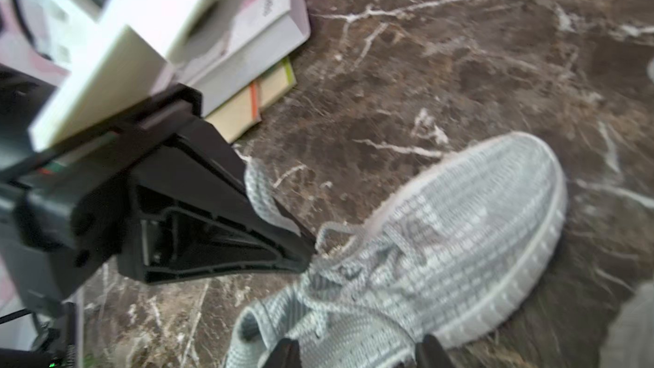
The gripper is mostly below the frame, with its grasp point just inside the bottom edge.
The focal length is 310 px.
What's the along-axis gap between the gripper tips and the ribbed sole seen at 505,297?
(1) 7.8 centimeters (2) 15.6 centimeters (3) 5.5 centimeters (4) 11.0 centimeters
3
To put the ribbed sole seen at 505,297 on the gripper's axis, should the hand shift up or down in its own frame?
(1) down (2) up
1
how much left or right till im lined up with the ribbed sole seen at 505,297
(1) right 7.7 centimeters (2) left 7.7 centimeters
1
